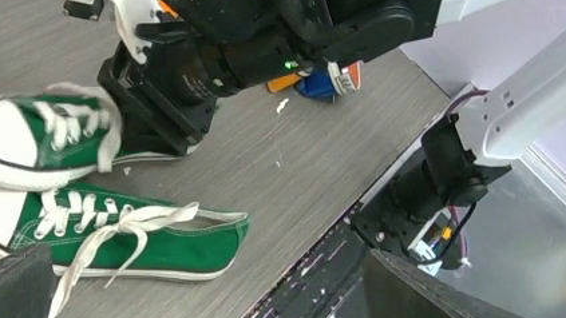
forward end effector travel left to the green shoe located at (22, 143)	22.5 centimetres
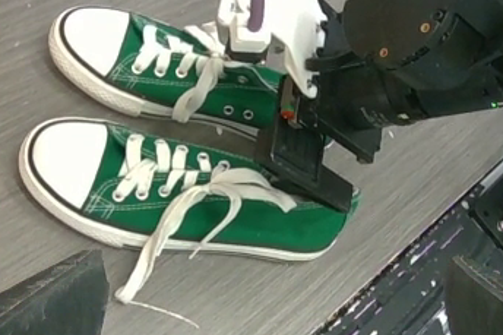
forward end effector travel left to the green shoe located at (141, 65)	29.7 centimetres
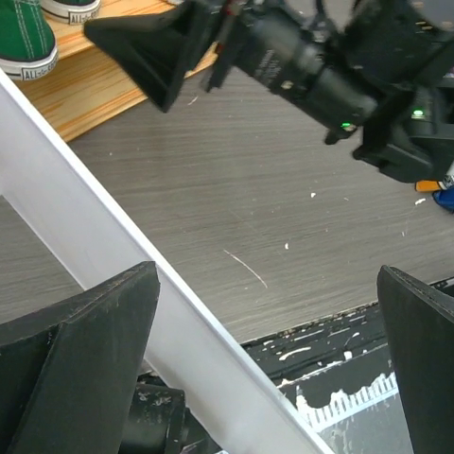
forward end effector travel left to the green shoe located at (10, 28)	22.9 centimetres
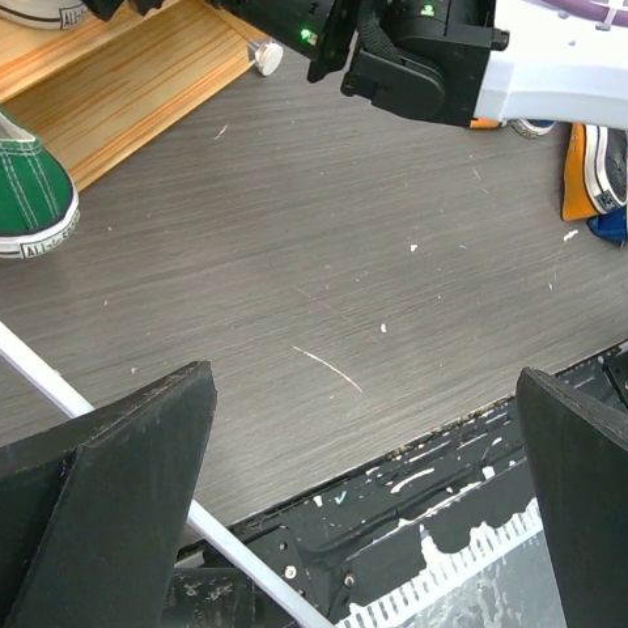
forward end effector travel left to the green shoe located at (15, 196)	13.0 centimetres
